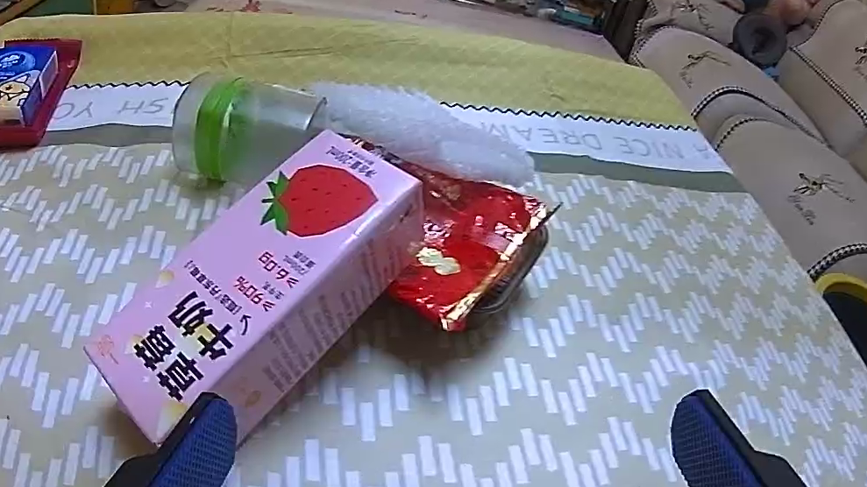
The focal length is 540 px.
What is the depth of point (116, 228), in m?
0.224
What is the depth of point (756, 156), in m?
1.266
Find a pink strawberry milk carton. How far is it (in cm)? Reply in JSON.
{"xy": [284, 271], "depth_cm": 16.3}
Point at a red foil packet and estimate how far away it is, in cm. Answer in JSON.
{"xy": [479, 227], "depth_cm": 22.3}
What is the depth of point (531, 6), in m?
2.321
